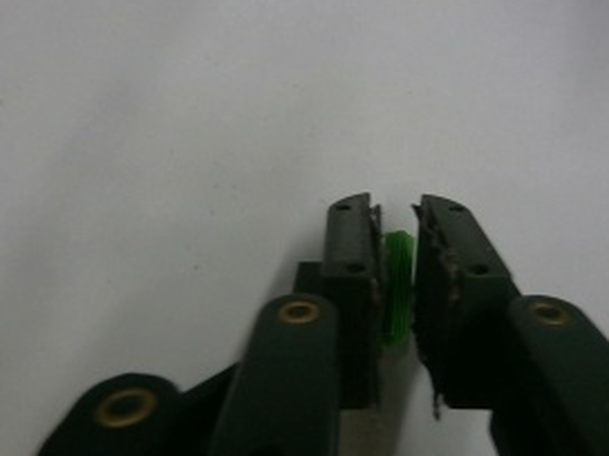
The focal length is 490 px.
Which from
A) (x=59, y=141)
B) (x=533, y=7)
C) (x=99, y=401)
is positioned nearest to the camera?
(x=99, y=401)

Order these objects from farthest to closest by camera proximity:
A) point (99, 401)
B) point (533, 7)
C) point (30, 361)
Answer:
point (533, 7)
point (30, 361)
point (99, 401)

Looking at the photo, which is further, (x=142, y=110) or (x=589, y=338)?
(x=142, y=110)

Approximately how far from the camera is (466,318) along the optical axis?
71 millimetres

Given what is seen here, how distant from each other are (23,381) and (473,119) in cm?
11.9

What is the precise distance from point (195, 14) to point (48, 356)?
9.6cm

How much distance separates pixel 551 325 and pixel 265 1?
0.396ft

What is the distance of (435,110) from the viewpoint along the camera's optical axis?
0.128 m

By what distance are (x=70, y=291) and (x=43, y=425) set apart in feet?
0.085

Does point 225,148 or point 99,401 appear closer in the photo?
point 99,401

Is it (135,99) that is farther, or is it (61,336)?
(135,99)

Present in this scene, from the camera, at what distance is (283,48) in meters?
0.135

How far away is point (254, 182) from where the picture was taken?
118 mm

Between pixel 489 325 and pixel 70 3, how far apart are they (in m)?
0.138

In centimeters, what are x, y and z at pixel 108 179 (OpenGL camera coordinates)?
(-4.5, 1.1, -11.7)

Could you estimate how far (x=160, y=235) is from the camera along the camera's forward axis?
0.112 meters

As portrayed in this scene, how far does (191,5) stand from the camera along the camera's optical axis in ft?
0.461

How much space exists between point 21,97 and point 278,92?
6.3 cm

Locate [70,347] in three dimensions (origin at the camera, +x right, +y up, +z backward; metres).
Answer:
(-0.046, -0.024, -0.102)

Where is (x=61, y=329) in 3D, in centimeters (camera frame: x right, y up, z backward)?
(-4.9, -2.1, -10.3)

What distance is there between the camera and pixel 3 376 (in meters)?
0.099

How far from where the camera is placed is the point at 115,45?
0.134 meters

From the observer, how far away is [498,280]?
69 mm
